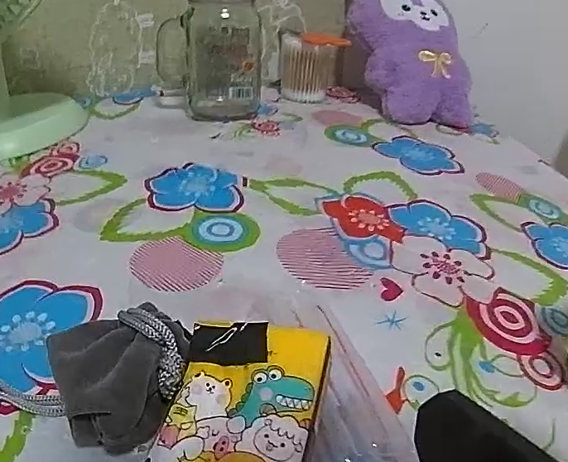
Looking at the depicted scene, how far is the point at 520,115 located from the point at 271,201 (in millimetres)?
613

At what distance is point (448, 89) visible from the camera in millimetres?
548

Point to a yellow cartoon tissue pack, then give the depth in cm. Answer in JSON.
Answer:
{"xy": [238, 435], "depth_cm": 15.2}

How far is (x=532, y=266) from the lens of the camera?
321 millimetres

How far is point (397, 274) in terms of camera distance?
296 mm

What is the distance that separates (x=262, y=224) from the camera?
33.0 cm

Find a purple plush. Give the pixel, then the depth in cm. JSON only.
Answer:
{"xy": [413, 37], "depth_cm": 54.2}

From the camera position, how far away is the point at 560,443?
0.639 feet

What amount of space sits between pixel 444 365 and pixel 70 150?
363mm

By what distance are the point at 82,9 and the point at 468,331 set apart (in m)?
0.536

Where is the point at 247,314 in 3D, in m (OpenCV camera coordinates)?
(-0.018, 0.042, 0.252)

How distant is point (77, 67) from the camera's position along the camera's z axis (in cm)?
56.7

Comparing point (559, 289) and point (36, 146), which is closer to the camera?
point (559, 289)

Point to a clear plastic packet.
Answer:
(346,410)

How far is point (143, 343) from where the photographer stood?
0.584 feet

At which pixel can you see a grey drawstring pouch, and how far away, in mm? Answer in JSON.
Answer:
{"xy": [111, 381], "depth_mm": 164}

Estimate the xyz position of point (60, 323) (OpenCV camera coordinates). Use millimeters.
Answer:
(-111, 44, 234)

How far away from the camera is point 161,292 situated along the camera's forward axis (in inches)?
10.29

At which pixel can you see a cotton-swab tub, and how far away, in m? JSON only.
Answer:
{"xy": [310, 66], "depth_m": 0.568}

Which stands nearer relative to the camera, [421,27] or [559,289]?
[559,289]

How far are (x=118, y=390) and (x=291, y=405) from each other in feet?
0.196

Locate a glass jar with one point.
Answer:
(223,49)

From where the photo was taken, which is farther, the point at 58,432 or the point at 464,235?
the point at 464,235
